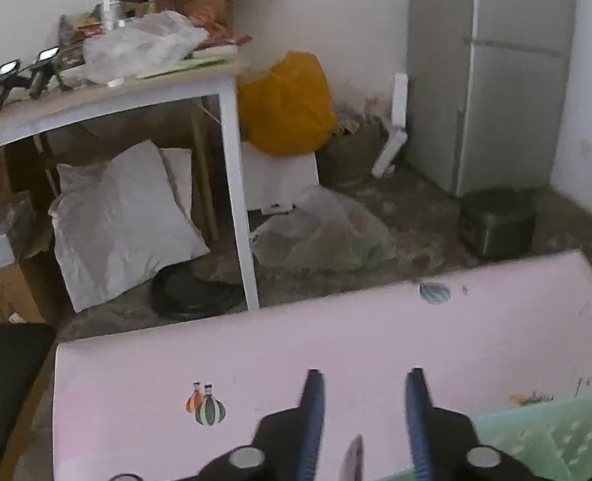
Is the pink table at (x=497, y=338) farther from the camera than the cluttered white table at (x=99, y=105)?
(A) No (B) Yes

(A) No

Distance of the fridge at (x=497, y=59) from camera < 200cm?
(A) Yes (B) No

(A) Yes

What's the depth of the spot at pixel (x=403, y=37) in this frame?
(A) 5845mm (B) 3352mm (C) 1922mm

(C) 1922mm

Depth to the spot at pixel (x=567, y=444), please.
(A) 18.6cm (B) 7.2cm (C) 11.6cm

(A) 18.6cm

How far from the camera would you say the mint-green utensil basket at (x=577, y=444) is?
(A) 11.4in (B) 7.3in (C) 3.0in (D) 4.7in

(B) 7.3in

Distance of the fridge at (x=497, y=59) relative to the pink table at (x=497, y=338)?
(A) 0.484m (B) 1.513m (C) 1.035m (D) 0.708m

(B) 1.513m

